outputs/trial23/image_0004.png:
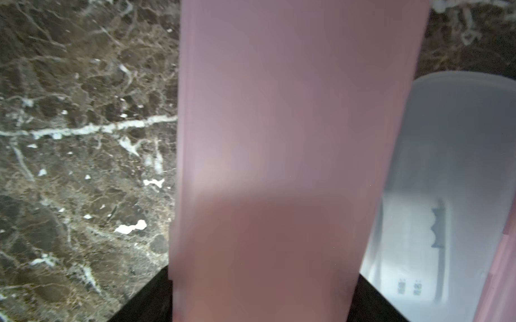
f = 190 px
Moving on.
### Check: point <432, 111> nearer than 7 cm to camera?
no

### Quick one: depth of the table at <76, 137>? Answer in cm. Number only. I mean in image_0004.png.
16.0

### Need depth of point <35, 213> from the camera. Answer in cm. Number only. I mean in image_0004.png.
17.3

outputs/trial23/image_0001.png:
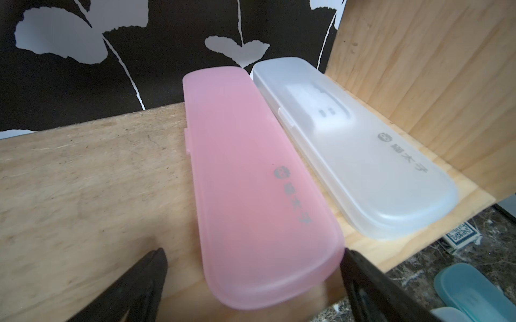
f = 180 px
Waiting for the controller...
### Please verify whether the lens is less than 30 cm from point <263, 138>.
yes

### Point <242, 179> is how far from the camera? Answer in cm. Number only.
11.3

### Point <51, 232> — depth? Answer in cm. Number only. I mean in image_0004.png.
17.3

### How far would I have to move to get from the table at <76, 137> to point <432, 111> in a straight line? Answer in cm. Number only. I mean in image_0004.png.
27.5

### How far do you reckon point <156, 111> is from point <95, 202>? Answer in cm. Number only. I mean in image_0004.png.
9.7

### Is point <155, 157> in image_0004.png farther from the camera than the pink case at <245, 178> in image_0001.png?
yes

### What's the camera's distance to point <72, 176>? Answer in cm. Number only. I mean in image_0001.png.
13.5

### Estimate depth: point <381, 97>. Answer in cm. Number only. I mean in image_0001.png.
18.7

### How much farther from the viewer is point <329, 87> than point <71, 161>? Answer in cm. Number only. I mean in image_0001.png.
4.4

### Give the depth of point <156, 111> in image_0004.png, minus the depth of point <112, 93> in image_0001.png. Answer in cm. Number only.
-15.0

